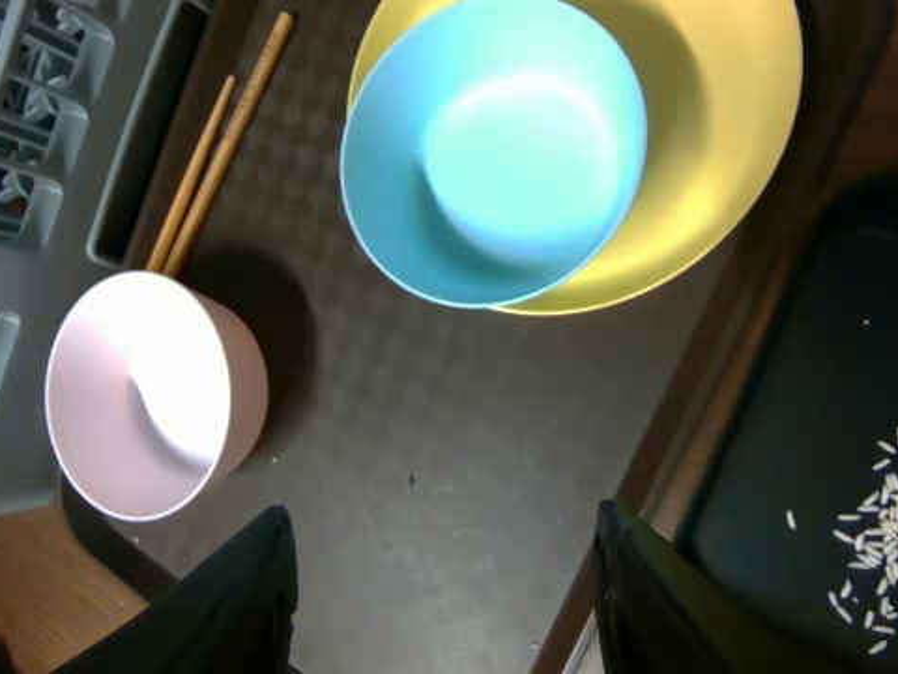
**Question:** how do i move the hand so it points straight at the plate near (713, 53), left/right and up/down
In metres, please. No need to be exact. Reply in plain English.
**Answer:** To face the plate near (713, 53) head-on, the hand should translate 0.11 m to the right and 0.07 m up.

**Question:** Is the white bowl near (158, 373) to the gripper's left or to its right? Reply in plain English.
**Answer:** Relative to the end effector, the white bowl falls on the left.

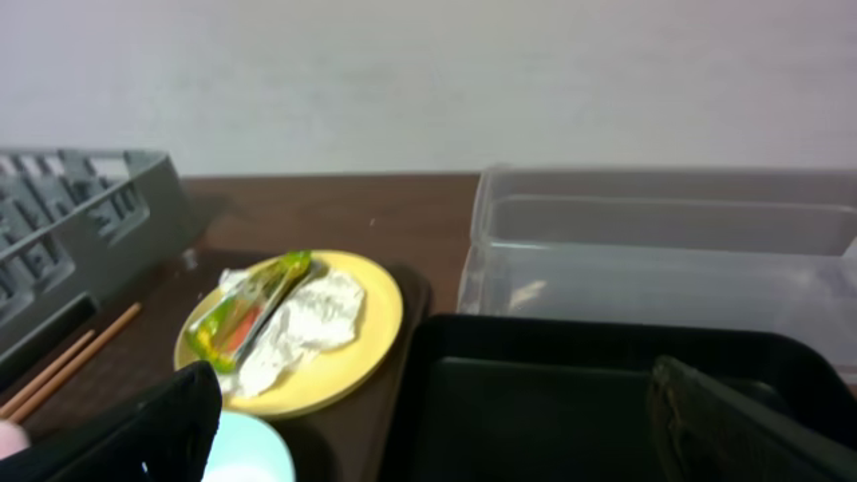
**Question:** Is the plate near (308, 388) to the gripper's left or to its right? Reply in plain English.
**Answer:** Relative to the end effector, the plate near (308, 388) falls on the left.

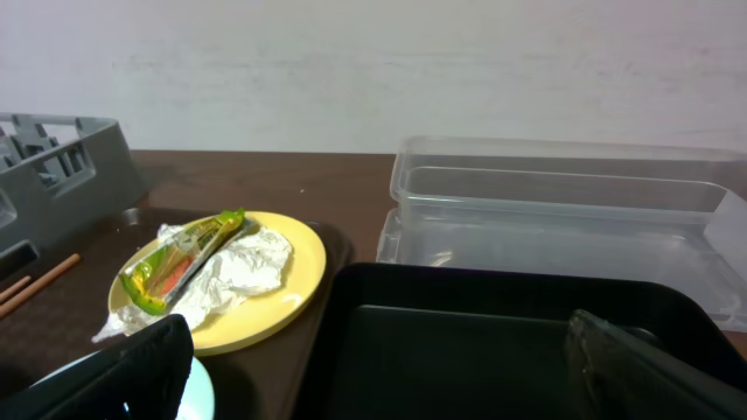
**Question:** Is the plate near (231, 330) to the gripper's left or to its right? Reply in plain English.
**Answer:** Relative to the end effector, the plate near (231, 330) falls on the left.

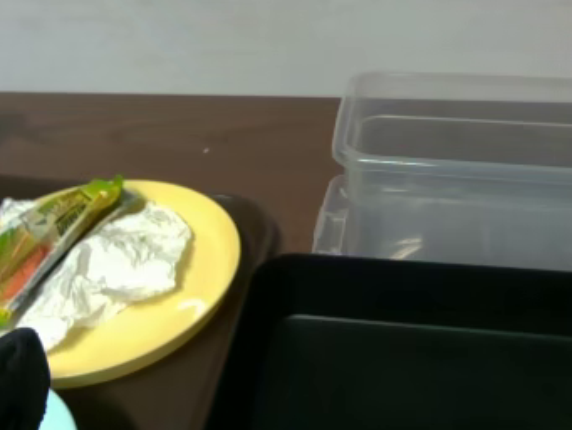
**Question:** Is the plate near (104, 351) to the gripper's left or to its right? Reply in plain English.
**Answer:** Relative to the end effector, the plate near (104, 351) falls on the left.

